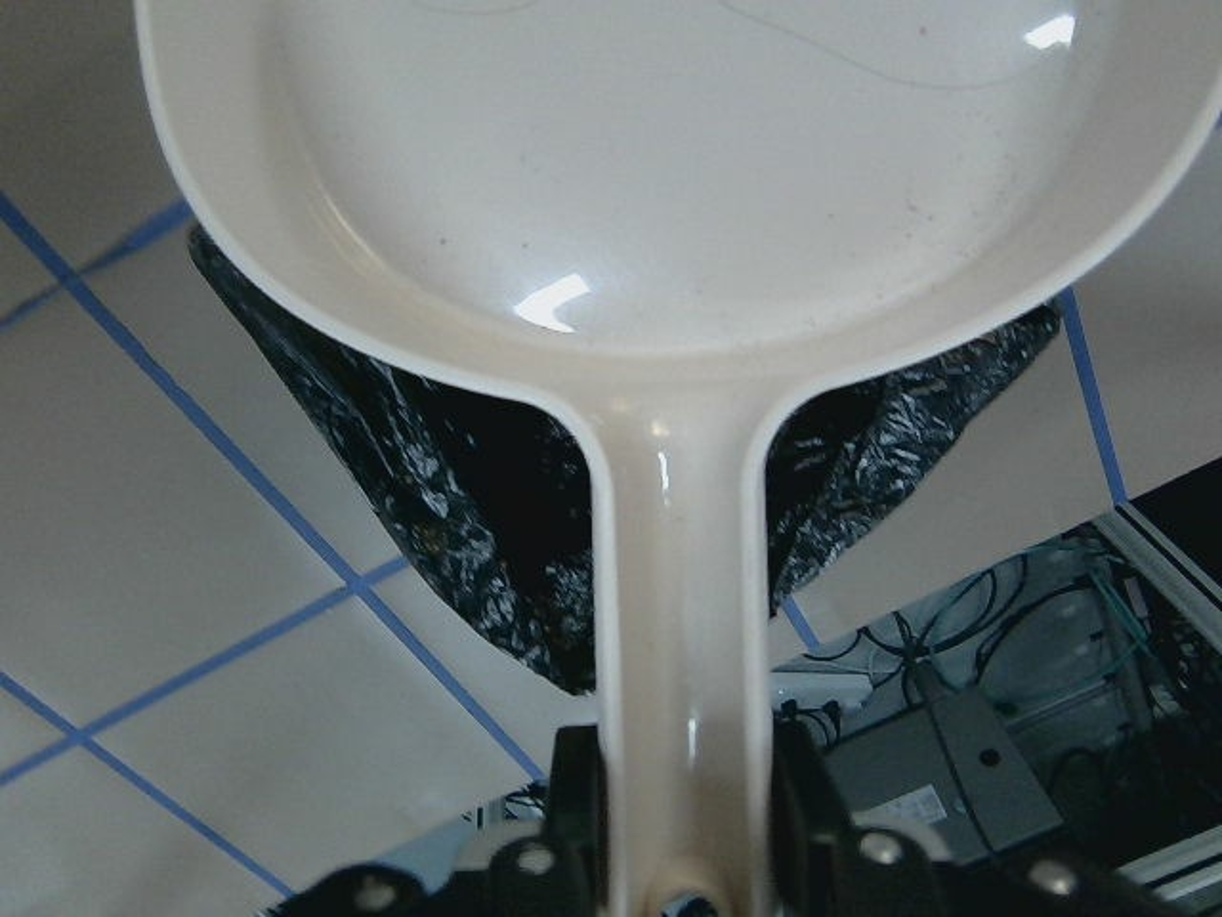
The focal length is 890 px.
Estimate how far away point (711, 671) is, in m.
0.151
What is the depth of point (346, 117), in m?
0.209
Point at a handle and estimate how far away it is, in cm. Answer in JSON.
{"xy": [680, 545], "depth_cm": 15.6}
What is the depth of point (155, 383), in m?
0.482
